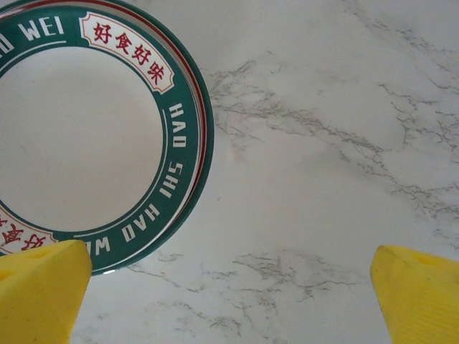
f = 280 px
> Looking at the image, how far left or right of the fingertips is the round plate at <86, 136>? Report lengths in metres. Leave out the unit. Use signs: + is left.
0.105
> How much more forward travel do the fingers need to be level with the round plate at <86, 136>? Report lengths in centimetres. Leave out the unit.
11.6
